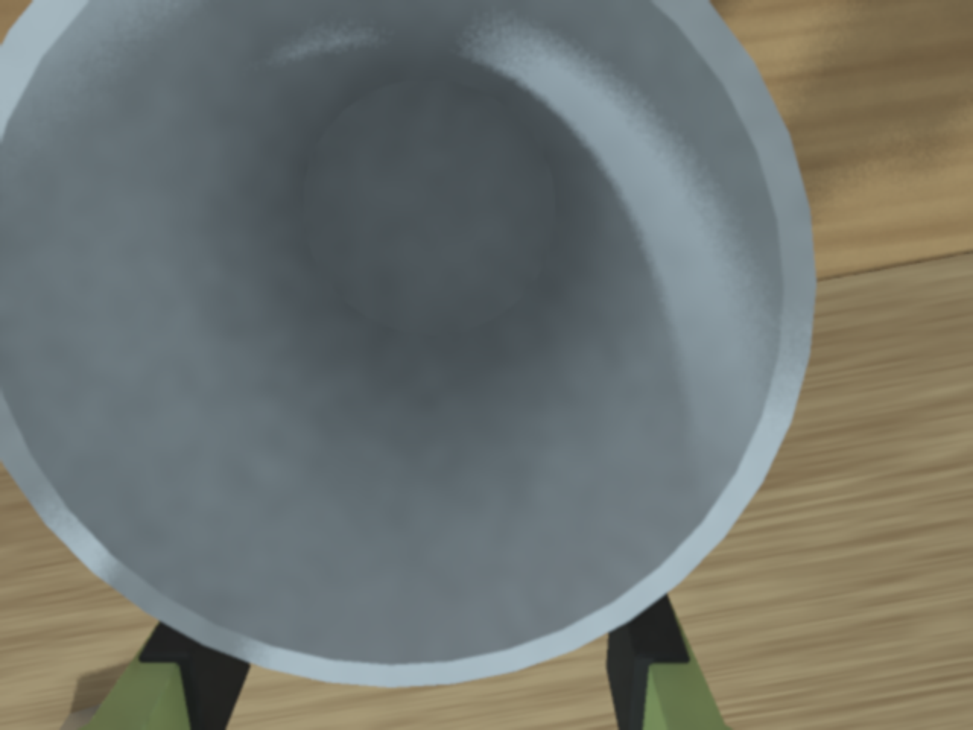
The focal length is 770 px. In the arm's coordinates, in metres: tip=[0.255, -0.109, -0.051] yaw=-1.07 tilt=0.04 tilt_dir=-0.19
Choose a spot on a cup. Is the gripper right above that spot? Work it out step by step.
Cup: at (394, 315)
Where the gripper would land: (436, 486)
Offset right in the picture ≈ -0.007 m
Offset up in the picture ≈ 0.041 m
Picture right, in the arm's axes = (cos(yaw), sin(yaw)) = (cos(-1.07), sin(-1.07)) = (0.480, -0.877)
Picture up, in the arm's axes = (-sin(yaw), cos(yaw)) = (0.877, 0.480)
Move = offset right × picture right + offset up × picture up = -0.007 × (0.480, -0.877) + 0.041 × (0.877, 0.480) = (0.033, 0.026) m
Goal = tip + move = (0.255, -0.109) + (0.033, 0.026) = (0.288, -0.083) m
Distance to move = √(0.033² + 0.026²) = 0.042 m
Lined up (within 0.02 m)? 0.042 ≥ 0.02, so no
